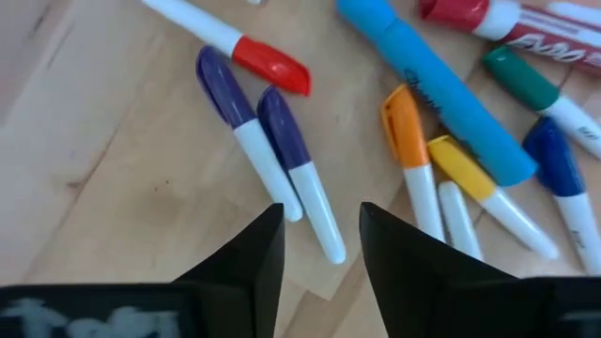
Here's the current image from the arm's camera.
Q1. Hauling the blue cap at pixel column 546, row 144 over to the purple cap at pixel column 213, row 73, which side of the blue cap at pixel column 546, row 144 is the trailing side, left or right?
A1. right

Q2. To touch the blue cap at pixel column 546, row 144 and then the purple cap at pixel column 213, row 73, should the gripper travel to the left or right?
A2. left

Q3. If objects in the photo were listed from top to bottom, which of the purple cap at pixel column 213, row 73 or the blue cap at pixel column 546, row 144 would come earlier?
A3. the purple cap

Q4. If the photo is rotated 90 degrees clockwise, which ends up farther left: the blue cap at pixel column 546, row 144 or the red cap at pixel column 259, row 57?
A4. the blue cap

